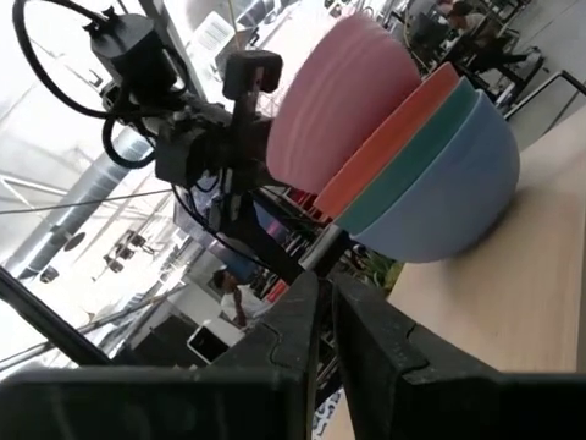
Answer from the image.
1. How far must the arm move sideways so the gripper is aligned with the pink bowl at 355,78?
Options: 34 mm to the right | 34 mm to the left
34 mm to the right
2. gripper to the green bowl at 415,157: go left or go right?
Options: left | right
right
3. how far is the pink bowl at 355,78 in front of gripper along the direction its pointing
Options: 195 mm | 505 mm | 314 mm | 121 mm
195 mm
